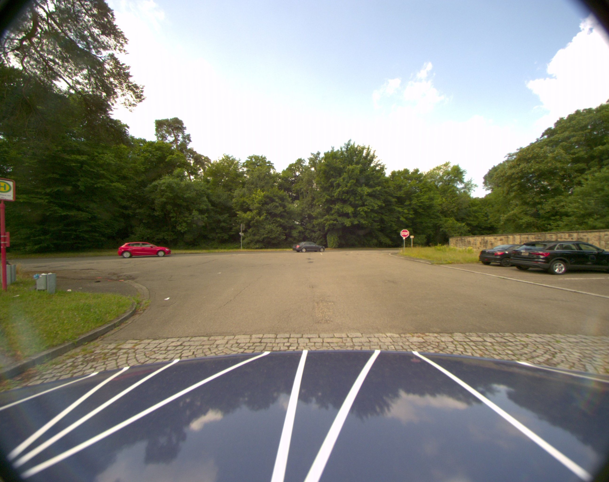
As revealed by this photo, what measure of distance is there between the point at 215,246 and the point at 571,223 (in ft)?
152

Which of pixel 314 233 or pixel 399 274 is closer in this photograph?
pixel 399 274

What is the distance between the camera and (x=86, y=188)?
24.4 metres

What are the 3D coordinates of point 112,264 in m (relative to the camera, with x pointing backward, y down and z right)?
(-15.73, 1.57, -14.18)

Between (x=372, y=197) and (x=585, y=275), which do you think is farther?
(x=372, y=197)

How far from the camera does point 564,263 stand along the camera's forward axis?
10030mm

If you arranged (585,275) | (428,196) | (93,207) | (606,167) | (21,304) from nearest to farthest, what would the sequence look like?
(21,304) → (585,275) → (93,207) → (606,167) → (428,196)

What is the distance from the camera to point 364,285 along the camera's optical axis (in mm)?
7843

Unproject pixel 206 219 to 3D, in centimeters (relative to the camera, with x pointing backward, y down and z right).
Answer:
(-3238, -365, -1503)

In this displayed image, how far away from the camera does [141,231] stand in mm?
30995

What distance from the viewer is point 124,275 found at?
11.9 metres

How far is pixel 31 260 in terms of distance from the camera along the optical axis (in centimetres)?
1792

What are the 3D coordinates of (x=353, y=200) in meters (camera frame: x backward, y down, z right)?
(-34.78, -7.01, 7.68)

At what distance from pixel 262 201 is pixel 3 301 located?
32849 millimetres

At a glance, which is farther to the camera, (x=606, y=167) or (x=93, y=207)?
(x=606, y=167)

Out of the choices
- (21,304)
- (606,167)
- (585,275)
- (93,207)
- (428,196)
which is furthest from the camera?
(428,196)

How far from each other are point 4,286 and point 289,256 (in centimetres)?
1585

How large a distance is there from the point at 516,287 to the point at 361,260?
10.3 m

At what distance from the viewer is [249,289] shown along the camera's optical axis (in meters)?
7.49

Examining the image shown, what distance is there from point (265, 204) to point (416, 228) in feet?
106

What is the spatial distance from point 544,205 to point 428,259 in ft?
88.0

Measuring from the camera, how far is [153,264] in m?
15.6

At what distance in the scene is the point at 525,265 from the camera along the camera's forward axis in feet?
35.1
